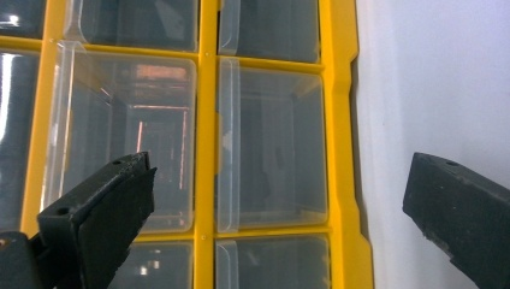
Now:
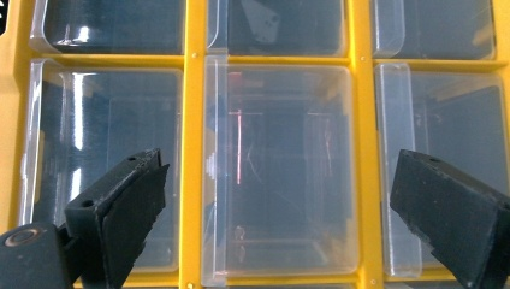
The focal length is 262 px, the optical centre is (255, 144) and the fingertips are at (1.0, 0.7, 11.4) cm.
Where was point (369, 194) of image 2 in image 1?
[205, 167]
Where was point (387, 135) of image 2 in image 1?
[222, 122]
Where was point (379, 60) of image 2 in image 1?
[221, 57]
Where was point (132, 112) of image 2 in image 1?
out of view
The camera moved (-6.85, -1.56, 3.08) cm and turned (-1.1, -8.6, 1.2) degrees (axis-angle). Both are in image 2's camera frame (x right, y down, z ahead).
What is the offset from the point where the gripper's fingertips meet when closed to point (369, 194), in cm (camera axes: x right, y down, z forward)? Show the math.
Same point in image 1: (205, 167)
Lens distortion: small
Without the rotation = (205, 167) rotated by (1.1, 8.6, -1.2) degrees = (245, 162)
Parallax in x = 245 - 369 = -124 px
Pixels from centre = 245 - 255 = -10 px
Depth = (focal length × move right - pixels from centre × move ahead) / parallax = (262 × (-6.85) - (-10) × 3.08) / (-124) = (-1794.7 - (-30.8)) / (-124) = -1763.9 / (-124) = 14.2 cm
Right of the camera = (x - centre x) × depth / focal length = (369 - 255) × 14.2 / 262 = 6.2 cm
Down from the camera = (y - centre y) × depth / focal length = (194 - 144) × 14.2 / 262 = 2.7 cm
Offset = (right, down, depth) - fingertips = (6.2, 2.7, 14.2) - (1.0, 0.7, 11.4) = (5.2, 2.0, 2.8) cm
Would the fingertips close on that exact spot? no
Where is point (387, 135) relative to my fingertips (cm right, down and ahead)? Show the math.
Same point in image 1: (222, 122)
Lens distortion: small
Without the rotation = (222, 122) rotated by (1.1, 8.6, -1.2) degrees = (261, 117)
Parallax in x = 261 - 387 = -126 px
Pixels from centre = 261 - 255 = 6 px
Depth = (focal length × move right - pixels from centre × move ahead) / parallax = (262 × (-6.85) - 6 × 3.08) / (-126) = (-1794.7 - 18.48) / (-126) = -1813.18 / (-126) = 14.4 cm
Right of the camera = (x - centre x) × depth / focal length = (387 - 255) × 14.4 / 262 = 7.3 cm
Down from the camera = (y - centre y) × depth / focal length = (135 - 144) × 14.4 / 262 = -0.5 cm
Offset = (right, down, depth) - fingertips = (7.3, -0.5, 14.4) - (1.0, 0.7, 11.4) = (6.3, -1.2, 3.0) cm
Would the fingertips close on that exact spot? no
